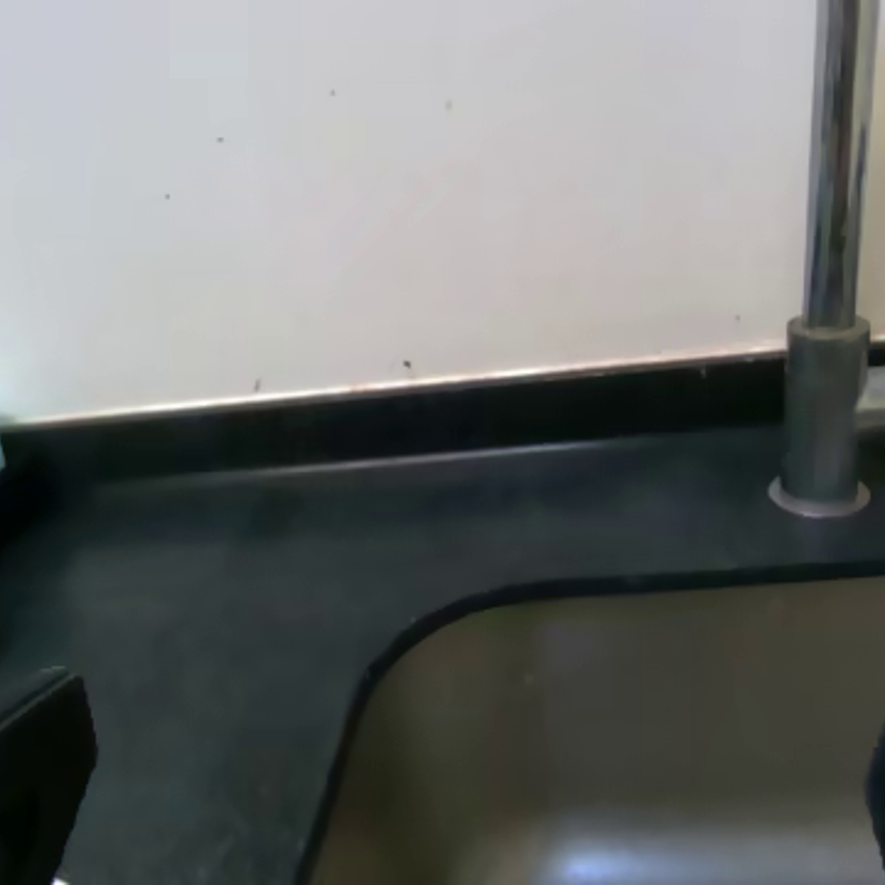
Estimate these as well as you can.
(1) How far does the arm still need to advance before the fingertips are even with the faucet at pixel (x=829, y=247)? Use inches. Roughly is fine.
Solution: about 12 in
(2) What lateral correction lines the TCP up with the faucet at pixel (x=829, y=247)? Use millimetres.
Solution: 137 mm to the right
